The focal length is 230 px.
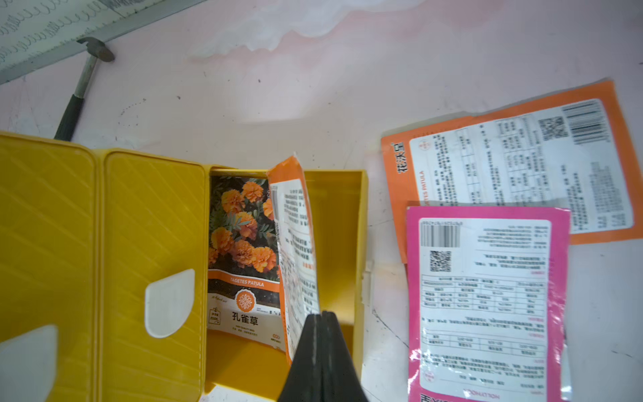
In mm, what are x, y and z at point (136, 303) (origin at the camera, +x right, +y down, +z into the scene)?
(-112, 60, 138)

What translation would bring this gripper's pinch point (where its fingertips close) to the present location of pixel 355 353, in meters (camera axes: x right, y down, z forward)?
(0.029, 0.063, 0.081)

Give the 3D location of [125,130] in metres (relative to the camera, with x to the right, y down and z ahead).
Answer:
(-0.278, -0.090, 0.324)

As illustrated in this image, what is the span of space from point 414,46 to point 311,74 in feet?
0.337

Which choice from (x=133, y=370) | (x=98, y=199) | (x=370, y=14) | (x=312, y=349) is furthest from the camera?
(x=370, y=14)

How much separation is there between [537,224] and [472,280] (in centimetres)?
6.3

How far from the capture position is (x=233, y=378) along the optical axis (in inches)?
8.23

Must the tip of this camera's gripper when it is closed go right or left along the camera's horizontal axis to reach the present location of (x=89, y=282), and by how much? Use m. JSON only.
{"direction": "left", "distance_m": 0.118}

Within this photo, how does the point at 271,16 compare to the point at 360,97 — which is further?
the point at 271,16

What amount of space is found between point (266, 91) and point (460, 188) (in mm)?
219

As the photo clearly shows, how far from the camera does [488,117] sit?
0.635 ft

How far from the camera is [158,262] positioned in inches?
5.91

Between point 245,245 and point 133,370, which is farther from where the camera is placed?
point 245,245

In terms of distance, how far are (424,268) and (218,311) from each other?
230mm

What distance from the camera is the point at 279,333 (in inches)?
9.61

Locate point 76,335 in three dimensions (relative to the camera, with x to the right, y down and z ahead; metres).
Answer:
(-0.120, 0.063, 0.111)

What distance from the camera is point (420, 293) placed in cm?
20.0

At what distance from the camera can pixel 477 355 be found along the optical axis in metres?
0.190

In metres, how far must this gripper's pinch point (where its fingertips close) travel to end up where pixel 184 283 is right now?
0.119

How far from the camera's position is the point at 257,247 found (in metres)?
0.249

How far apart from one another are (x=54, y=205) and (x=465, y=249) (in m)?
0.264

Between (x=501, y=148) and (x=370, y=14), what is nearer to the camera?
(x=501, y=148)

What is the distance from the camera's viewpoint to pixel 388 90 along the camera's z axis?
219 mm

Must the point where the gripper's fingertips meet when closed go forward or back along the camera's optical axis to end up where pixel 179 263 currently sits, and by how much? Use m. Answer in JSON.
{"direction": "forward", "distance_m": 0.070}

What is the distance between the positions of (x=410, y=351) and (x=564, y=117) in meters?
0.223

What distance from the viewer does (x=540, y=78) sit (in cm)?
18.4

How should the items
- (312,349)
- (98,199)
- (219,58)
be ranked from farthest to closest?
(219,58), (98,199), (312,349)
